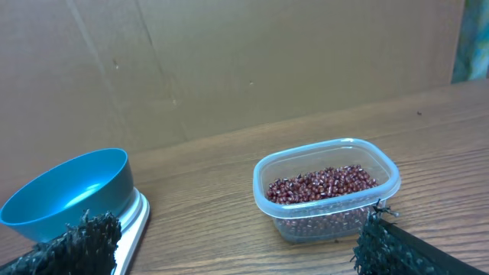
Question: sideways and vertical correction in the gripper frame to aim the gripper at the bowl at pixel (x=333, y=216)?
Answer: Right 9.4 cm, down 11.3 cm

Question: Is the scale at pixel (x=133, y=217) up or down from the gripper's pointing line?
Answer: Down

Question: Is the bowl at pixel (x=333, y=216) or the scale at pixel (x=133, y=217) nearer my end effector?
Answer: The bowl

